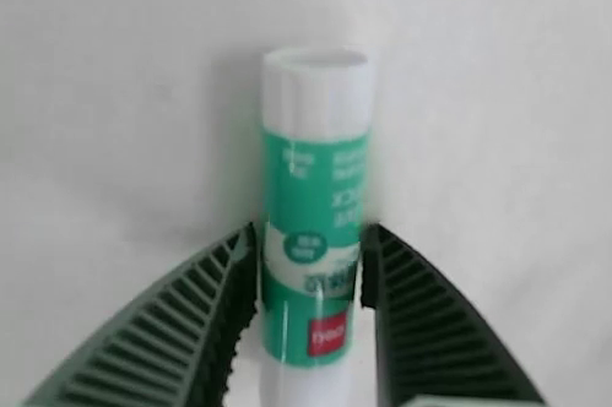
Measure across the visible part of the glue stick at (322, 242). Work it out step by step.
Real size: about 2.1 cm
Endpoints: (262, 242), (359, 243)
Apparent size = sqrt((359 - 262)^2 + (243 - 242)^2) = 97 px
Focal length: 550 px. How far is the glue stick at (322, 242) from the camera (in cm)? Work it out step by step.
Depth = focal length * real size / apparent size = 550 * 2.1 / 97 = 11.9 cm
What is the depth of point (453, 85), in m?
0.127
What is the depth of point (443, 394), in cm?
8.3
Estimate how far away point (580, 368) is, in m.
0.150
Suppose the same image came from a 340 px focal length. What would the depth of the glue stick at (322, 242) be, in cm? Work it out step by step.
Depth = focal length * real size / apparent size = 340 * 2.1 / 97 = 7.4 cm
